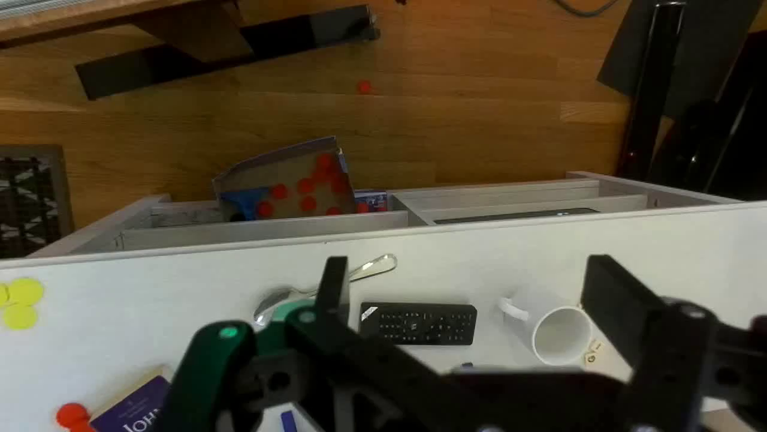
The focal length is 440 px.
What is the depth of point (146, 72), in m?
0.974
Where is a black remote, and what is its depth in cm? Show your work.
Position in the image: (408, 323)
Opposite edges: (360, 322), (474, 325)
Span in pixels = sqrt((474 - 360)^2 + (325 - 322)^2) = 114 px
Real span: about 15.8 cm
Depth = focal length * real span / span in pixels = 440 * 15.8 / 114 = 61.0 cm
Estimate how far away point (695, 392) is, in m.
0.082
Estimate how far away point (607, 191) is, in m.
1.066
